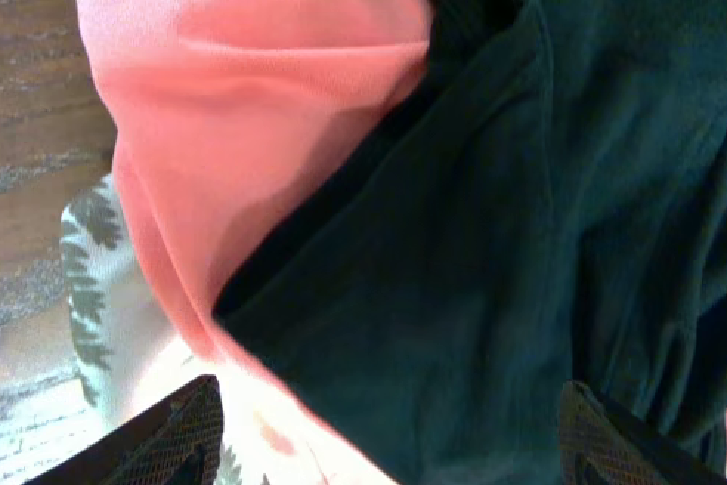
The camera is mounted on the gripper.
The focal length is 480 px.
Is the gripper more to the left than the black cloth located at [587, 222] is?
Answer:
Yes
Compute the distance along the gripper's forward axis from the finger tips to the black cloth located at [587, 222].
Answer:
0.047 metres
